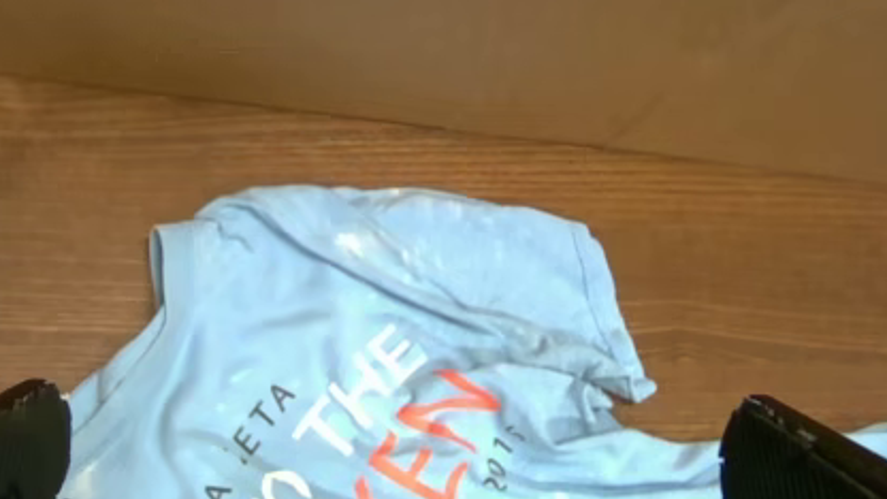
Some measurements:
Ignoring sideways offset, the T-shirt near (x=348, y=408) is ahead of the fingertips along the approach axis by 0.234m.
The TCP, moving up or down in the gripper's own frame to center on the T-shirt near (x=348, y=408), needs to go 0.229m down.
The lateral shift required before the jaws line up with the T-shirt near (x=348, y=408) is 0.032m to the left.
